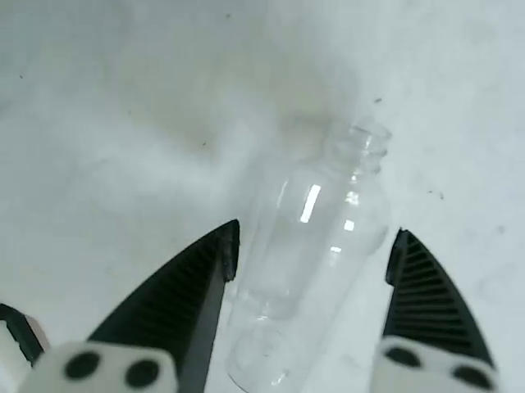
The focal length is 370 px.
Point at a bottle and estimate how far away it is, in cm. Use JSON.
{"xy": [325, 217], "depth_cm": 15.4}
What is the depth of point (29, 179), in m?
0.151
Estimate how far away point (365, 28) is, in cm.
12.5
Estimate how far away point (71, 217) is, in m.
0.157
